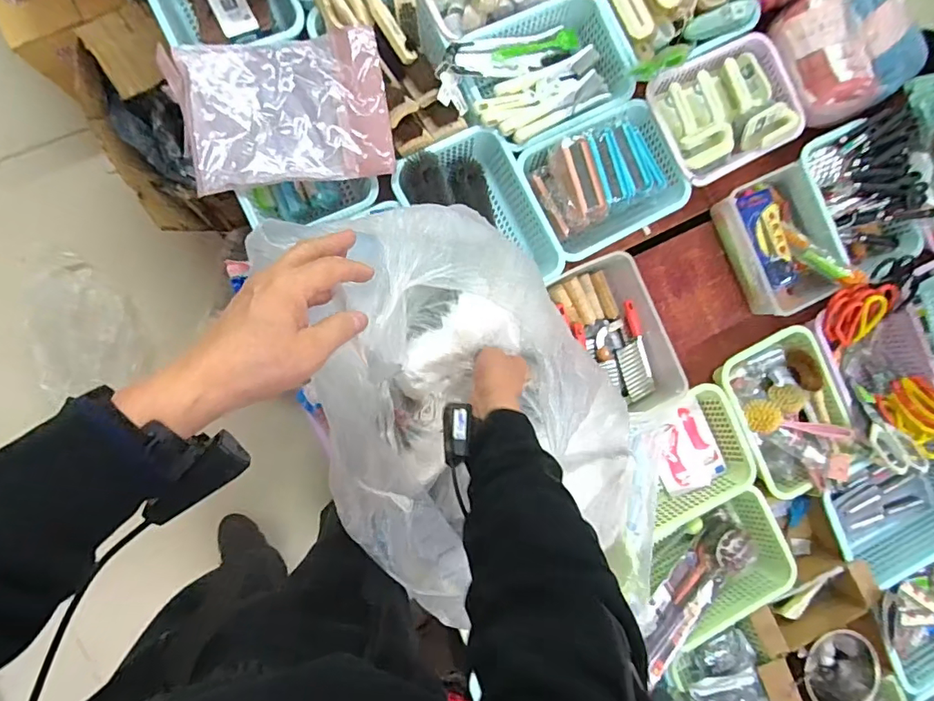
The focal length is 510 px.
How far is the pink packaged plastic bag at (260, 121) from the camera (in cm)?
85.4
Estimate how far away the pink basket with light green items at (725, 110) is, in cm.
103.1
